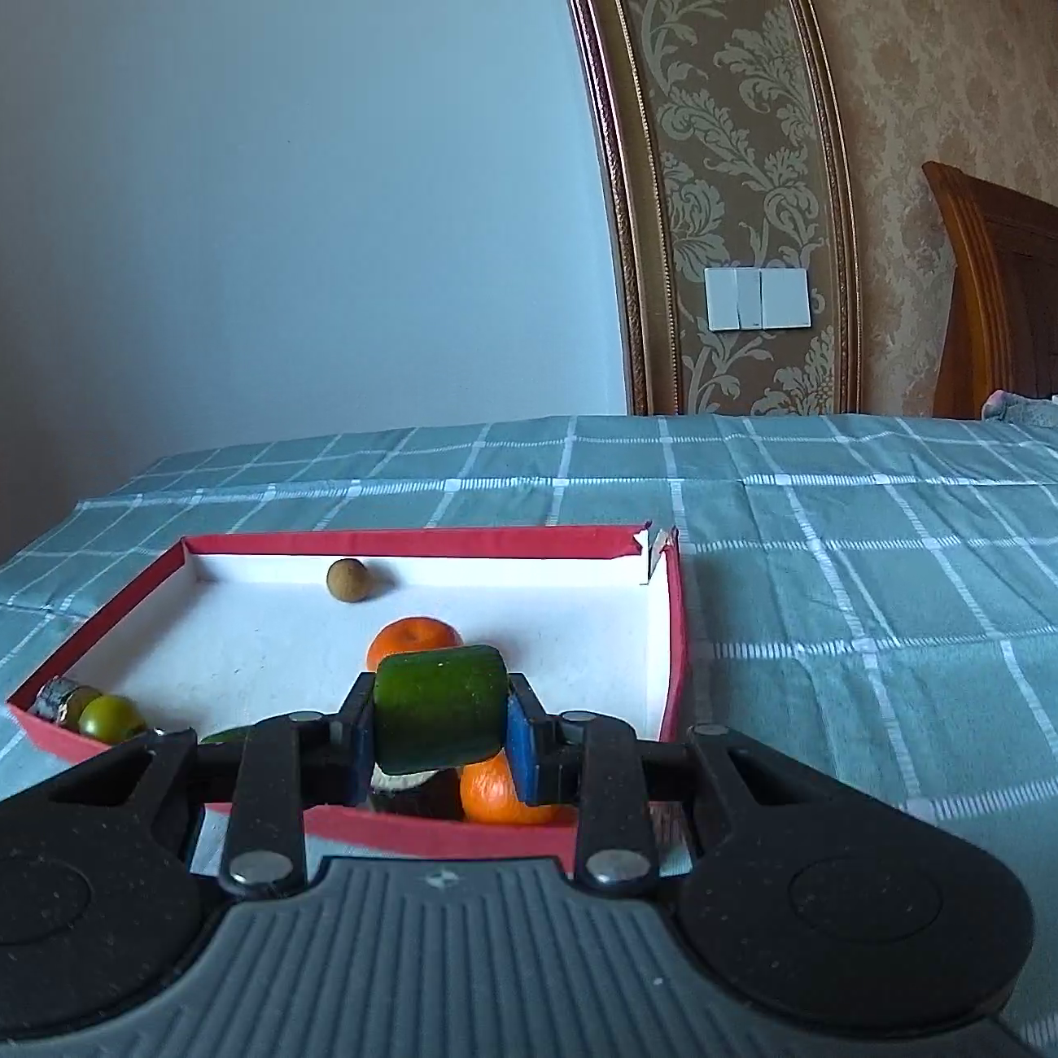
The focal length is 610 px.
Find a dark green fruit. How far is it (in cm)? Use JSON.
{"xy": [439, 703], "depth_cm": 12.5}
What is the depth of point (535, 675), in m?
0.278
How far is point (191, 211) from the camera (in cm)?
75.7
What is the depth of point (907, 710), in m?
0.203
